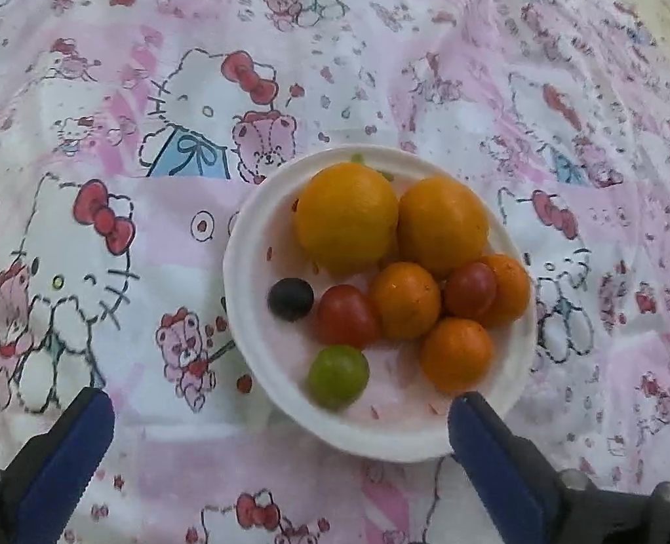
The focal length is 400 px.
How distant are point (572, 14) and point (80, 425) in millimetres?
742

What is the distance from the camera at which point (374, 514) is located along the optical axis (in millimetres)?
196

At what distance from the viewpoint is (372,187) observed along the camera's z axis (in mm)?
215

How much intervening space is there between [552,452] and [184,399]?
0.783 feet

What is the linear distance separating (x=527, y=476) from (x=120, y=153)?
25.9 centimetres

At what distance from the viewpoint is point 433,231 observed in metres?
0.23

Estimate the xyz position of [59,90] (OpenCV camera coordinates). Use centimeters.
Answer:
(-18.9, -13.1, 21.5)

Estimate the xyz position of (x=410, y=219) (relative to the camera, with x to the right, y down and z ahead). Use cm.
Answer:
(4.4, -3.0, 23.0)

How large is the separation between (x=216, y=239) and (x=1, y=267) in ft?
0.44

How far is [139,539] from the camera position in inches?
5.86

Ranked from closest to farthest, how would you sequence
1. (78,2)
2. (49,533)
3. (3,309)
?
(49,533) → (3,309) → (78,2)

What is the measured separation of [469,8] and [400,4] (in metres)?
0.09

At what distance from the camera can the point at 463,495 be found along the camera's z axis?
0.689 feet

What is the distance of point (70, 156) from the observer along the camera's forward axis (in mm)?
197

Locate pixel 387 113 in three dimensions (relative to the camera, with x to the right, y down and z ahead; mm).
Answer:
(43, -121, 292)

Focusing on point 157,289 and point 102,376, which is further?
point 157,289

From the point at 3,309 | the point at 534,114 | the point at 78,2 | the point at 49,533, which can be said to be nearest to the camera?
the point at 49,533

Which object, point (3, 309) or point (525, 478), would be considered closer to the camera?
point (525, 478)

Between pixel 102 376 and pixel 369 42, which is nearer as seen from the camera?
pixel 102 376

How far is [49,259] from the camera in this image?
0.576ft

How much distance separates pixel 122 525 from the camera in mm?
148

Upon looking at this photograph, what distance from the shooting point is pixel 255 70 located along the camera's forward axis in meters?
0.28

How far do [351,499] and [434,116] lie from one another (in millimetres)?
285
